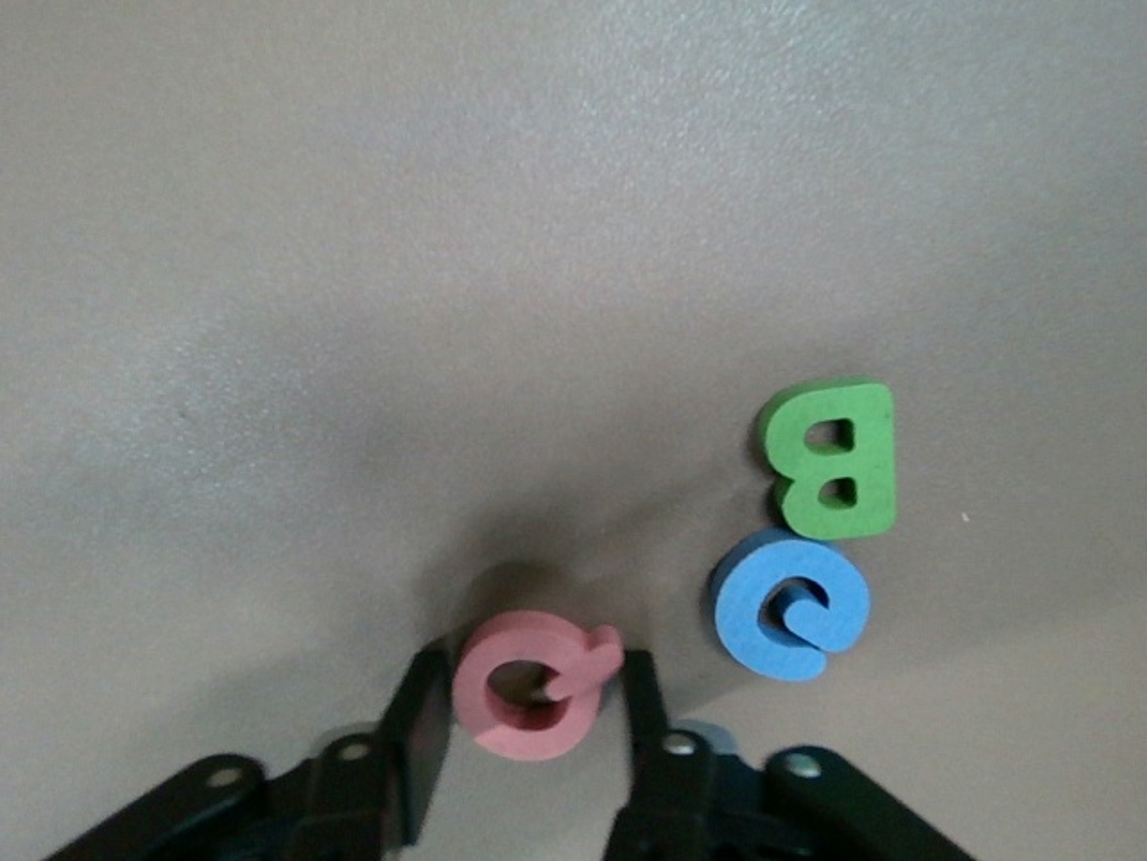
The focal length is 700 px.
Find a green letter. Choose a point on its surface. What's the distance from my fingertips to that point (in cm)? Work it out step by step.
Where the fingertips would meet: pixel (532, 686), depth ~ 16.4 cm
Green letter: pixel (834, 492), depth ~ 14.3 cm
Ahead = object depth - fingertip depth = 14.3 - 16.4 = -2.1 cm
Right of the fingertips ~ 6.4 cm
Down from the fingertips ~ -4.8 cm
Distance = sqrt(ahead**2 + right**2 + down**2) = sqrt((-2.1)**2 + 6.4**2 + (-4.8)**2) = 8.3 cm
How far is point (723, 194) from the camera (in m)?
0.130
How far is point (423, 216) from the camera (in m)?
0.131
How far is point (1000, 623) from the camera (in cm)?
15.1
